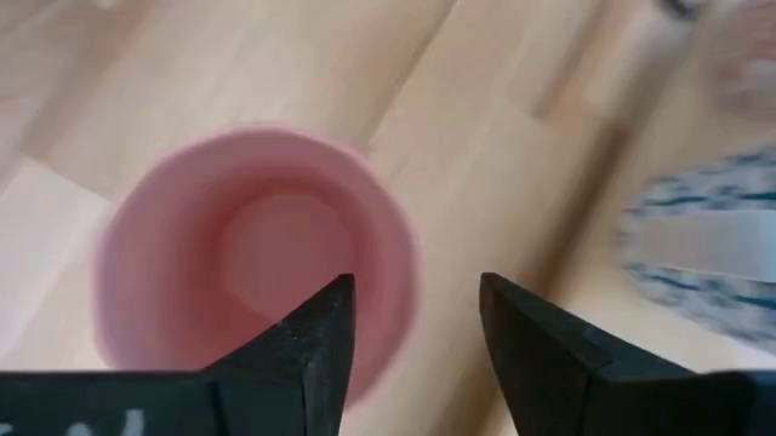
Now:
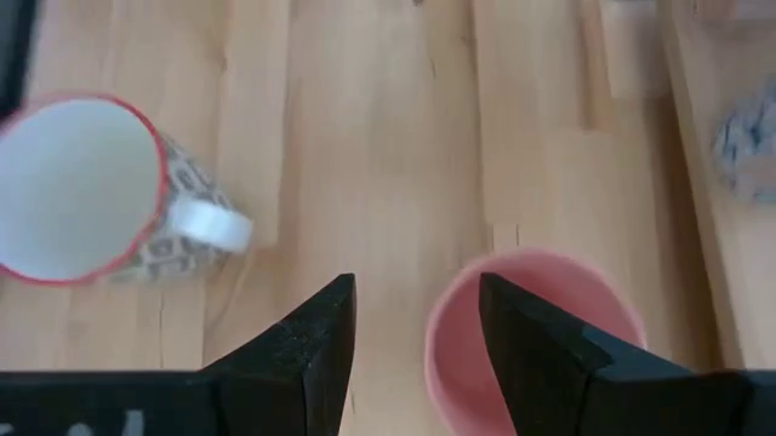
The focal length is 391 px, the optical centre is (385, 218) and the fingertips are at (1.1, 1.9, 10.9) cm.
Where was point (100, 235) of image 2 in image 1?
out of view
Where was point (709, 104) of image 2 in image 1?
[658, 158]
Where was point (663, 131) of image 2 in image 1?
[600, 164]
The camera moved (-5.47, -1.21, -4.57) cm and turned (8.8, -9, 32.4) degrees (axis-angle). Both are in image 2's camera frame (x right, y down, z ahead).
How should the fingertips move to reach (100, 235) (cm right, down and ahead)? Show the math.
Match in image 1: out of view, so can't triangulate
Estimated depth ≈ 15.9 cm
Right of the camera ≈ -11.8 cm
Down from the camera ≈ 0.7 cm
From the fingertips = (right, down, depth) - fingertips = (-11.8, 0.7, 15.9) - (1.1, 1.9, 10.9) = (-12.9, -1.2, 5.0) cm
Between the fingers? no
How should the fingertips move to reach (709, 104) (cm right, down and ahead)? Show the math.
Match in image 1: (658, 158)
Lens distortion: small
With the camera's turn undone = (658, 158) rotated by (-8.8, 9, -32.4) degrees = (675, 48)
Disparity in y = 48 - 104 = -56 px
Pixels from centre = 48 - 218 = -170 px
Depth = (focal length · move down - pixels from centre · move ahead) / disparity = (391 · (-1.21) - (-170) · (-4.57)) / (-56) = (-473.11 - 776.9) / (-56) = -1250.01 / (-56) = 22.3 cm
Right of the camera ≈ 18.8 cm
Down from the camera ≈ -6.6 cm
From the fingertips = (right, down, depth) - fingertips = (18.8, -6.6, 22.3) - (1.1, 1.9, 10.9) = (17.7, -8.5, 11.4) cm
Between the fingers? no
